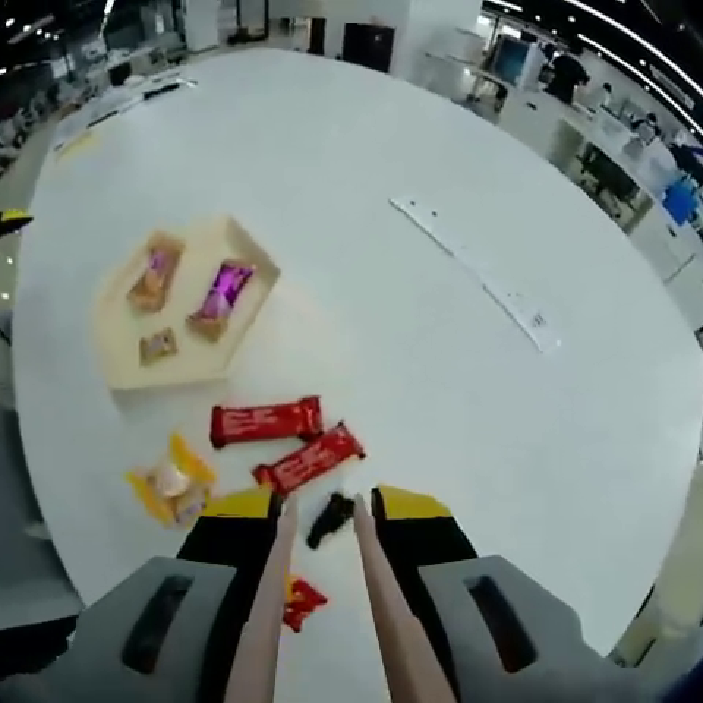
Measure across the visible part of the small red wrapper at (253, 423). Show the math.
True size ≈ 9.4 cm
Endpoints: (211, 428), (321, 417)
Apparent size = √((321 - 211)² + (428 - 417)²) = 111 px
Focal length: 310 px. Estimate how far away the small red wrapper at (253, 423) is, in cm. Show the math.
Distance from the camera = focal length × true size / apparent size = 310 × 9.4 / 111 = 26.3 cm
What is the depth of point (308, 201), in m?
0.387
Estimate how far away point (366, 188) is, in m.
0.408
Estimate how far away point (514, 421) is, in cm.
26.9
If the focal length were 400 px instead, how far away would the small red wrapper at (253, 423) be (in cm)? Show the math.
Distance from the camera = focal length × true size / apparent size = 400 × 9.4 / 111 = 33.9 cm
